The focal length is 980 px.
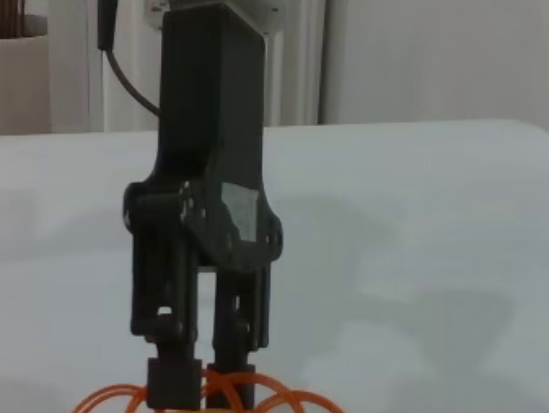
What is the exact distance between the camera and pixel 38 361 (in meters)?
0.472

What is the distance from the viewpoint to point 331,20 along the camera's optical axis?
1.791 metres

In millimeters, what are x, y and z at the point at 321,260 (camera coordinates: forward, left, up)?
(604, -29, -33)

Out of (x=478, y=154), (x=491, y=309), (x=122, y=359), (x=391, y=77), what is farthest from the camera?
(x=391, y=77)

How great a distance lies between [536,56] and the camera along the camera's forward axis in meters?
1.079

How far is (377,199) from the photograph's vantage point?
70.8cm

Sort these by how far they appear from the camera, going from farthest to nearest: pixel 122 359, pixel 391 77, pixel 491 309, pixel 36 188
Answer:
pixel 391 77, pixel 36 188, pixel 491 309, pixel 122 359

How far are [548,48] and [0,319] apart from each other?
2.383 ft

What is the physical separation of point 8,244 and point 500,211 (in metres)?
0.336

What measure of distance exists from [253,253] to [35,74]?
2.074m

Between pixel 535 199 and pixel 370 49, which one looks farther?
pixel 370 49

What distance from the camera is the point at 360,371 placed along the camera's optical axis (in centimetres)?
48.1

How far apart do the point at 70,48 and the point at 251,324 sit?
177.0 cm

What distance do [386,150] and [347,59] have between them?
91.1 centimetres

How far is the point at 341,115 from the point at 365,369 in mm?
1298

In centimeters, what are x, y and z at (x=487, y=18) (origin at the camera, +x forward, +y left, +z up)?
(119.2, -24.8, 21.7)

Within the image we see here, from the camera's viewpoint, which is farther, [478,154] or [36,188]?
[478,154]

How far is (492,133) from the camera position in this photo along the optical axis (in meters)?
0.879

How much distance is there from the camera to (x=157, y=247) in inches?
13.73

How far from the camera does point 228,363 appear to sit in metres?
0.387

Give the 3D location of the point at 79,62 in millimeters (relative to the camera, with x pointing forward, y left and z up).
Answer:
(2067, 409, 300)

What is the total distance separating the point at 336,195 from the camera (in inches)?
28.02

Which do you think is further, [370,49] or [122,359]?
[370,49]
